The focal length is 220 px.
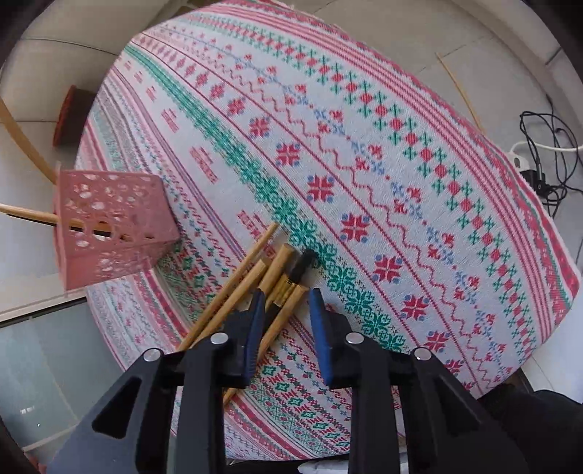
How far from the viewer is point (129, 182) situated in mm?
149

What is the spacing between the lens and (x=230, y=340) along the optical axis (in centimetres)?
7.7

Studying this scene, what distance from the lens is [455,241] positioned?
0.097m

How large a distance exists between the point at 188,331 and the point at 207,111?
200 millimetres

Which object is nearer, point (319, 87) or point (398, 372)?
point (398, 372)

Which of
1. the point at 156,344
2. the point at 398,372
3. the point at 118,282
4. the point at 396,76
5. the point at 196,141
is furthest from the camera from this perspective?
the point at 118,282

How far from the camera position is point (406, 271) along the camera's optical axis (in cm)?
11.1

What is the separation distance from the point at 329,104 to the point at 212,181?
98 millimetres

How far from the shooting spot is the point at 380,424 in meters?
0.040

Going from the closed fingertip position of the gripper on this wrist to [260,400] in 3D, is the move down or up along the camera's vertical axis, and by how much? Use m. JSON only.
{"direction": "down", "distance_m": 0.112}

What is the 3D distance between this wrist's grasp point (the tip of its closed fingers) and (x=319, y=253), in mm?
34

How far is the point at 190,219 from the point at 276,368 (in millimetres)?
137

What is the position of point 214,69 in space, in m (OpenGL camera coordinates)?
(-0.063, 0.148, -0.144)

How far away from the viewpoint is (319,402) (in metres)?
0.145

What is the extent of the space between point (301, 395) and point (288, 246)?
12.2 centimetres

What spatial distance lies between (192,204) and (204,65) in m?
0.132

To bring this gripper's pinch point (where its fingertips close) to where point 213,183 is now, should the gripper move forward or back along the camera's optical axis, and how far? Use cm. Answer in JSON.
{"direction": "forward", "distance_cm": 2.6}

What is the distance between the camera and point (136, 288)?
22.9 centimetres

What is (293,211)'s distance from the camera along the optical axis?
13.4cm

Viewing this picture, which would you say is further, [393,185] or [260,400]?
[260,400]

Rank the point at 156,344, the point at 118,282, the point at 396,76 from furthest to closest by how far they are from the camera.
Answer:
the point at 118,282 > the point at 156,344 > the point at 396,76

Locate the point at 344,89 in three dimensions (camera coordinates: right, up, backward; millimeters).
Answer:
(34, 90, -109)

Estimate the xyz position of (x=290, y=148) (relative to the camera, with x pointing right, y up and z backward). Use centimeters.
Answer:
(0.2, 5.6, -12.9)

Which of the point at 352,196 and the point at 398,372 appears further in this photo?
the point at 352,196

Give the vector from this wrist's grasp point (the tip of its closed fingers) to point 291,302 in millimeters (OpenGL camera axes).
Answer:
(1, -2, -8)

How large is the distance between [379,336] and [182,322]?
0.179 m

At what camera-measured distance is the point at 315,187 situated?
126mm
